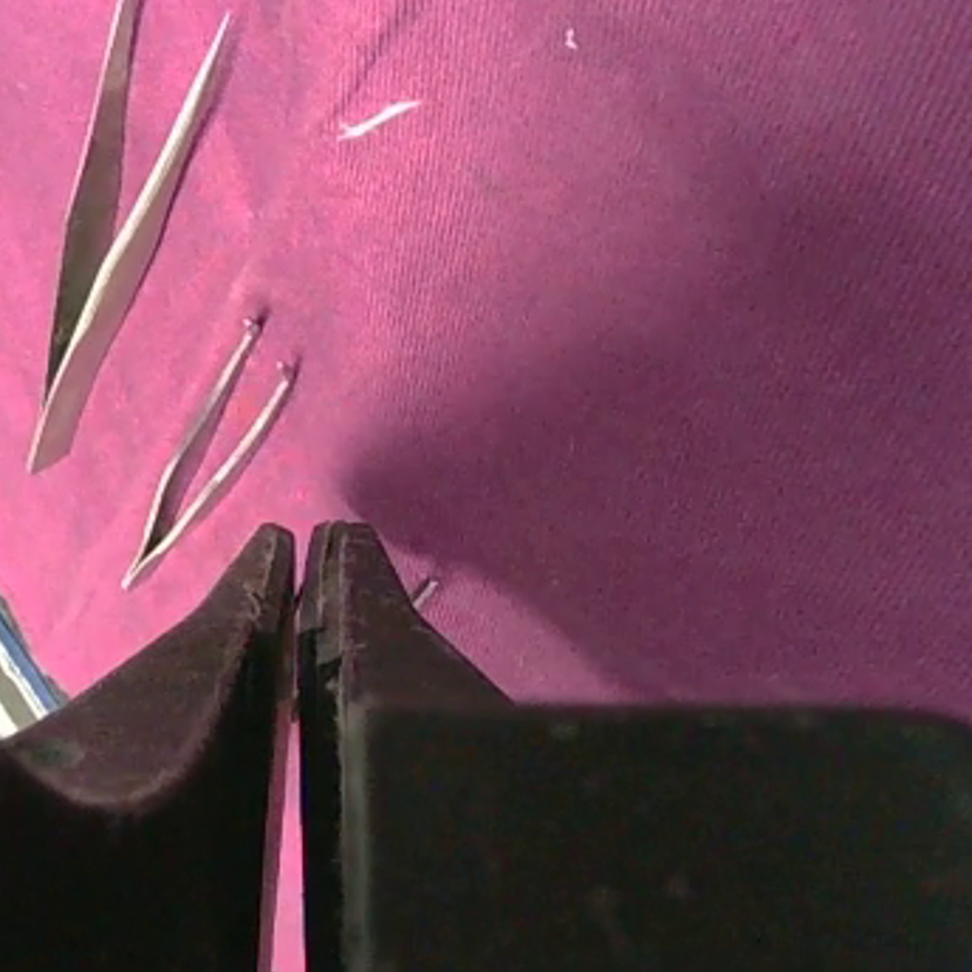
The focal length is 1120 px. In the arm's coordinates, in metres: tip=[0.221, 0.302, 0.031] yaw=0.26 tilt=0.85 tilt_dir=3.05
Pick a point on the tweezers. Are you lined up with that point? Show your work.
Tweezers: pixel (57, 399)
Spot straight below the gripper: (381, 496)
Gap right in the image ≈ -0.079 m
Gap up in the image ≈ -0.020 m, after correcting for the viewing angle (in raw pixels, the point is above the landing spot)
Image right, in the arm's axes = (cos(yaw), sin(yaw)) = (cos(0.26), sin(0.26)) = (0.966, 0.257)
Image up, in the arm's axes = (-sin(yaw), cos(yaw)) = (-0.257, 0.966)
Move = gap right · image right + gap up · image up = -0.079 · (0.966, 0.257) + (-0.020) · (-0.257, 0.966) = (-0.071, -0.040) m
New position = tip + move = (0.221, 0.302) + (-0.071, -0.040) = (0.150, 0.262) m
Length of the move = √((-0.071)² + (-0.040)²) = 0.081 m
Lined up (within 0.02 m)? 0.081 ≥ 0.02, so no
